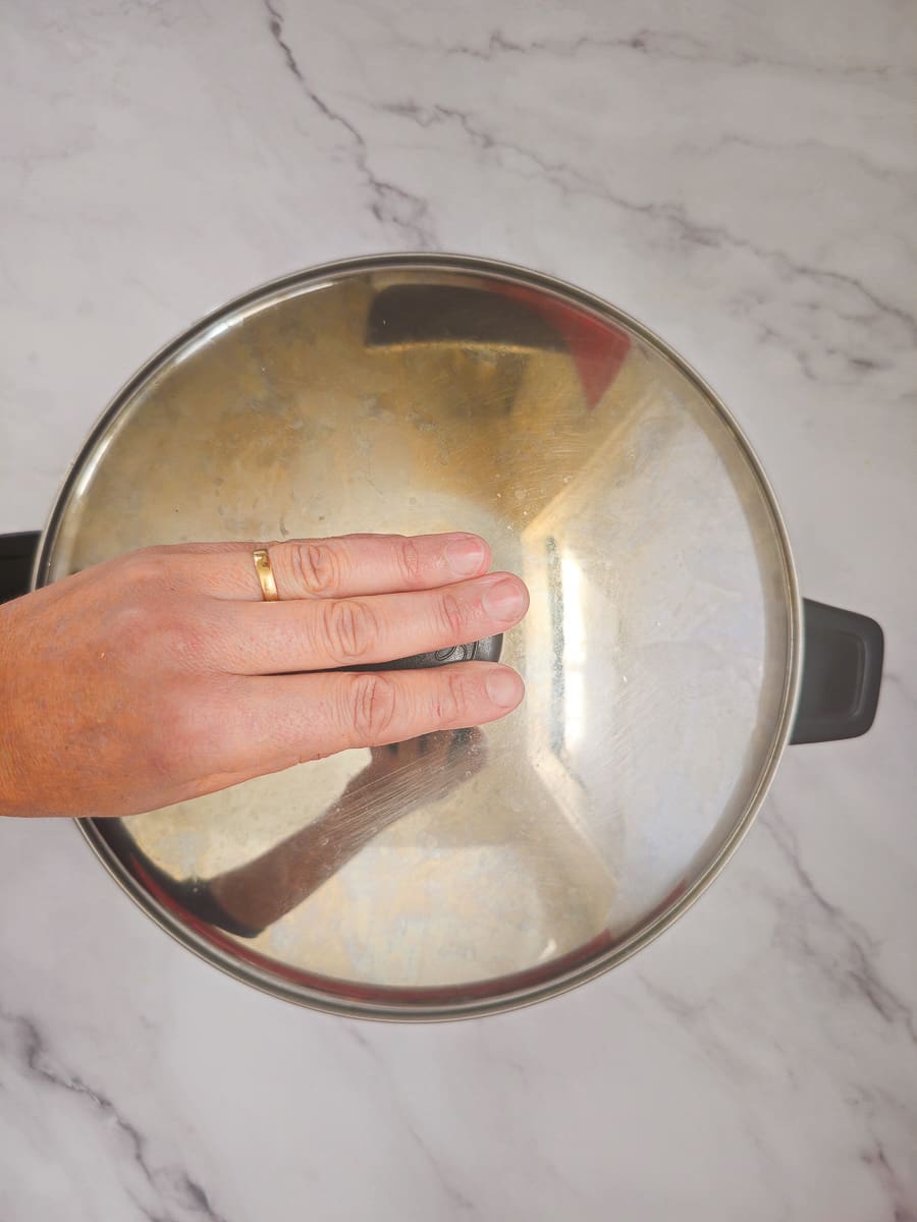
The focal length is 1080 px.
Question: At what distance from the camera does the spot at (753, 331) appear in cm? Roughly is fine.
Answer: Its depth is about 47 cm.

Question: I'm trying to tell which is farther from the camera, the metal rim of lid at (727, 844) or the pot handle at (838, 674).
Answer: The pot handle, by depth.

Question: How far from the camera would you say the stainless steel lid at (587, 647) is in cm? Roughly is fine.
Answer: The camera is 34 cm from the stainless steel lid at (587, 647).

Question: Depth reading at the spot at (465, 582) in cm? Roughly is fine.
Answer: The depth is 33 cm.

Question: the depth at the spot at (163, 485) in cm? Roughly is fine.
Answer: 35 cm from the camera.

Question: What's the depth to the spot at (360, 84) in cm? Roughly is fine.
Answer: It's about 47 cm away.

